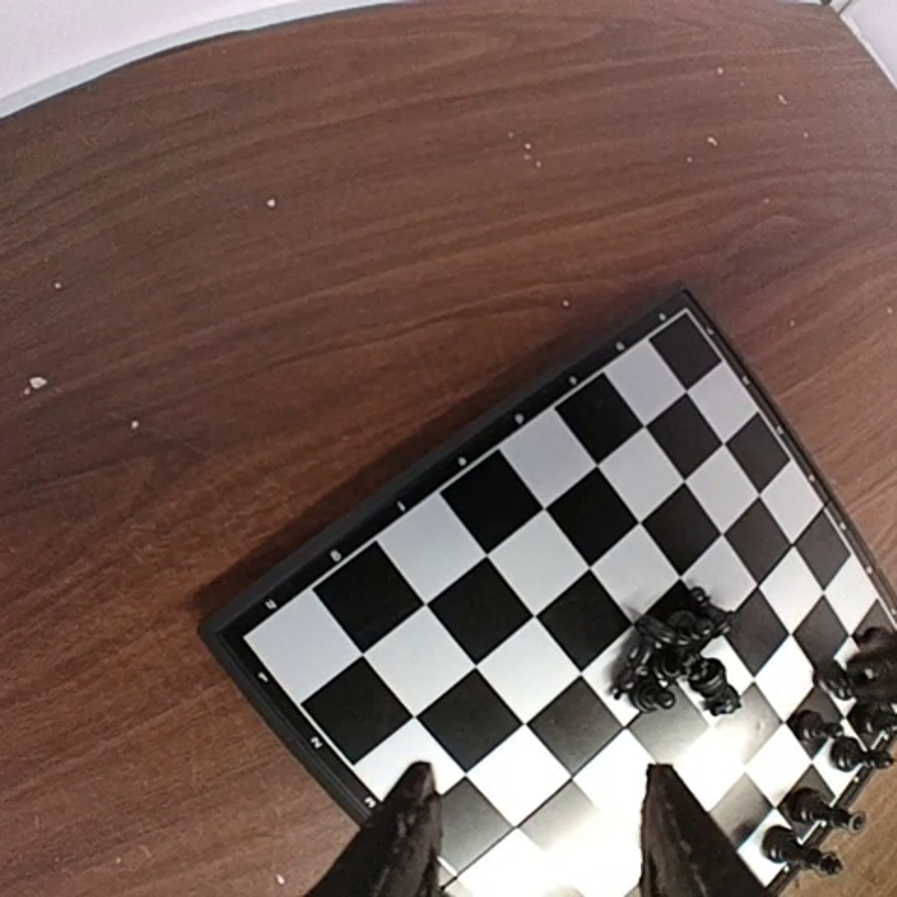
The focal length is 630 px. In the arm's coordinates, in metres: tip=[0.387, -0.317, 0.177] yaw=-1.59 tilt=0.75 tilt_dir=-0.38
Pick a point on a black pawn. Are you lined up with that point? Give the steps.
Black pawn: at (783, 849)
Going straight down, the gripper lands at: (422, 700)
Gap right in the image ≈ 0.173 m
Gap up in the image ≈ -0.086 m
Image right, in the arm's axes = (cos(yaw), sin(yaw)) = (cos(-1.59), sin(-1.59)) = (-0.019, -1.000)
Image up, in the arm's axes = (-sin(yaw), cos(yaw)) = (1.000, -0.019)
Move = gap right × image right + gap up × image up = 0.173 × (-0.019, -1.000) + (-0.086) × (1.000, -0.019) = (-0.089, -0.171) m
Goal = tip + move = (0.387, -0.317) + (-0.089, -0.171) = (0.298, -0.488) m
Length of the move = √((-0.089)² + (-0.171)²) = 0.193 m
Lined up (within 0.02 m)? 0.193 ≥ 0.02, so no
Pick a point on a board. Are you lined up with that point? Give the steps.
Board: at (447, 630)
Going straight down, the gripper lands at: (422, 700)
Gap right in the image ≈ 0.009 m
Gap up in the image ≈ 0.027 m
Image right, in the arm's axes = (cos(yaw), sin(yaw)) = (cos(-1.59), sin(-1.59)) = (-0.019, -1.000)
Image up, in the arm's axes = (-sin(yaw), cos(yaw)) = (1.000, -0.019)
Move = gap right × image right + gap up × image up = 0.009 × (-0.019, -1.000) + 0.027 × (1.000, -0.019) = (0.027, -0.010) m
Goal = tip + move = (0.387, -0.317) + (0.027, -0.010) = (0.414, -0.327) m
Length of the move = √(0.027² + (-0.010)²) = 0.029 m
Lined up (within 0.02 m)? 0.029 ≥ 0.02, so no
